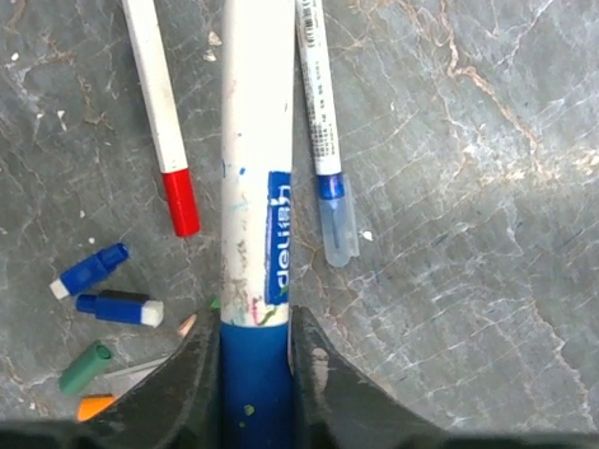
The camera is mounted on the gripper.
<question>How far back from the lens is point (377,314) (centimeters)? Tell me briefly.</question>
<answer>The distance from the camera to point (377,314) is 26.7 centimeters.</answer>
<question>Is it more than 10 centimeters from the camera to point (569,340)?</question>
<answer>Yes.</answer>
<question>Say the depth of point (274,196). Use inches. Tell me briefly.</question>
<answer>From the lens, point (274,196) is about 4.4 inches away.</answer>
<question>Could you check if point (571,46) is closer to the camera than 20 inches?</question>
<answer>Yes.</answer>
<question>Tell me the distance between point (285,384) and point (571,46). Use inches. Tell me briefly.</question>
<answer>The distance separating point (285,384) and point (571,46) is roughly 7.9 inches.</answer>
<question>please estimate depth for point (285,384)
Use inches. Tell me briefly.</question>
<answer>The distance from the camera to point (285,384) is 4.5 inches.</answer>
